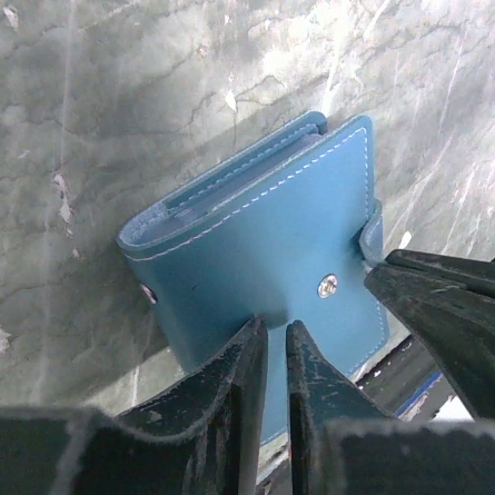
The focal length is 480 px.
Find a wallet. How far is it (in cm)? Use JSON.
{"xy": [257, 244], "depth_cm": 12.9}
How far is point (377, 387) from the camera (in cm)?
27.5
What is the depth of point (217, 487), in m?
0.07
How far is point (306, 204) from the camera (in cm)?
13.5
